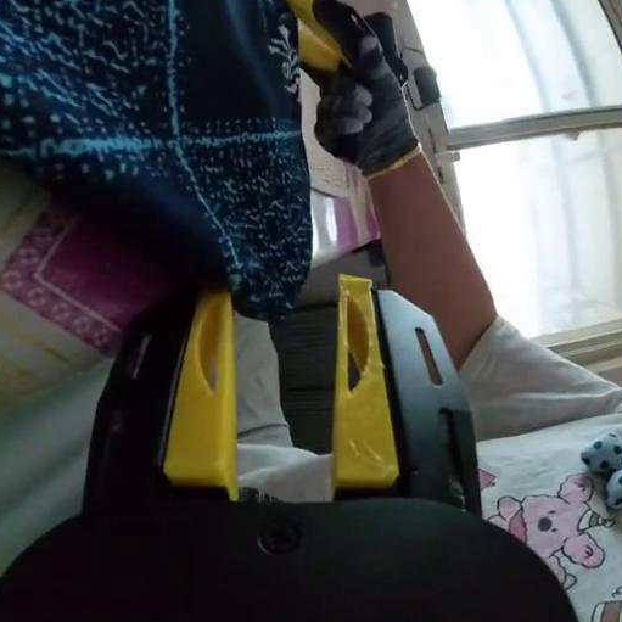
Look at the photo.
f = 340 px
**Question:** How far does the camera sit from point (534, 222)?
**Answer:** Approx. 1265 millimetres.

**Question:** How far is point (343, 470) from where the picture was taken?
**Answer:** Approx. 67 millimetres.

**Question:** I want to know how far point (525, 177) is from the camera.
**Answer:** Approx. 1218 millimetres.

**Question:** how far point (321, 578) from point (486, 160)
**Answer:** Approx. 1549 millimetres.

**Question:** Depth to point (321, 578), please.
**Answer:** Approx. 45 millimetres.

